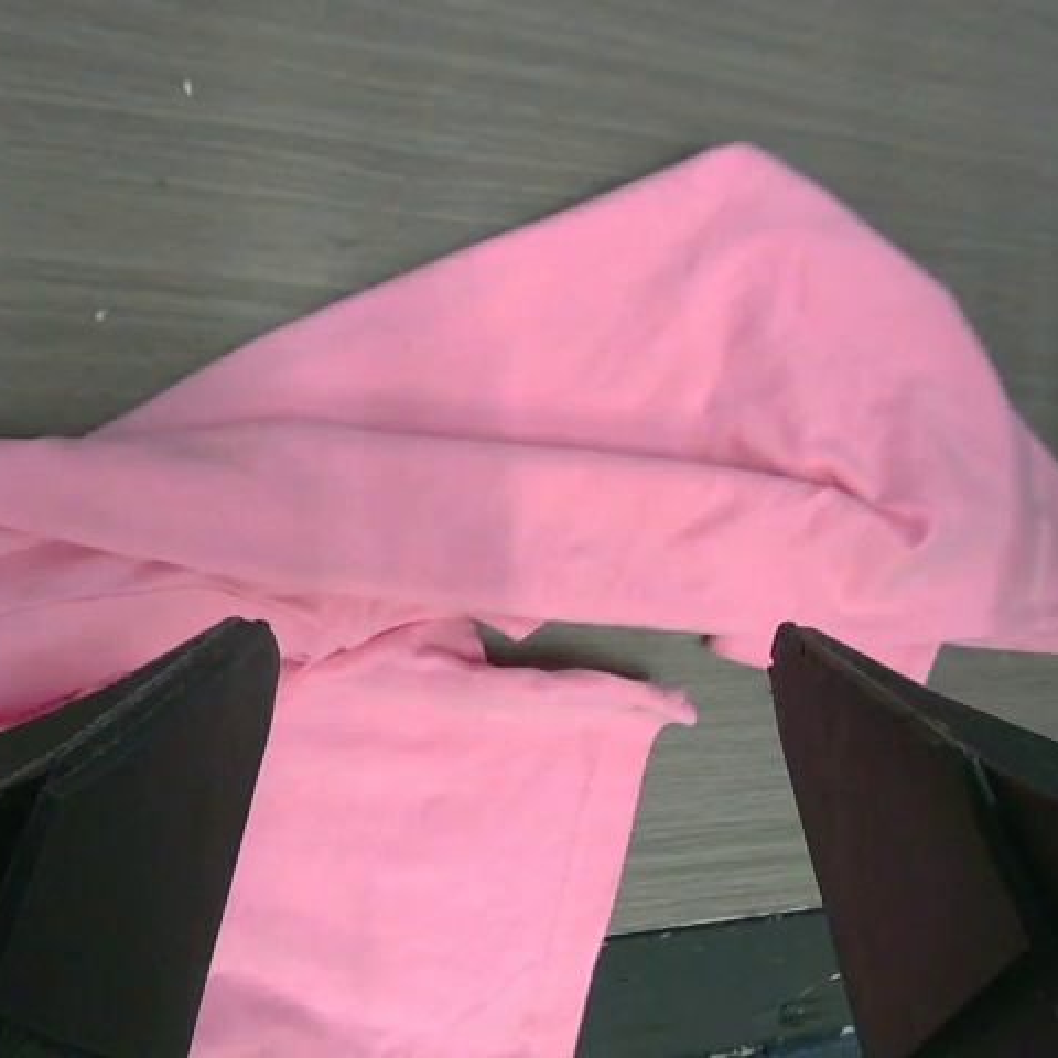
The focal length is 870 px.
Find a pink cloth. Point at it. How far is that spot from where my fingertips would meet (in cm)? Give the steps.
Where the fingertips would meet: pixel (522, 640), depth ≈ 14.9 cm
Pink cloth: pixel (679, 406), depth ≈ 31.6 cm
Forward = object depth − fingertip depth = 31.6 − 14.9 = 16.7 cm
Right of the fingertips ≈ 5.4 cm
Down from the fingertips ≈ -6.5 cm
Straight-line distance = √(forward² + right² + down²) = √(16.7² + 5.4² + (-6.5)²) = 18.7 cm
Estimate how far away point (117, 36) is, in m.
0.25
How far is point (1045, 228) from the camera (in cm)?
36.4
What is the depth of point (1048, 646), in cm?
38.1
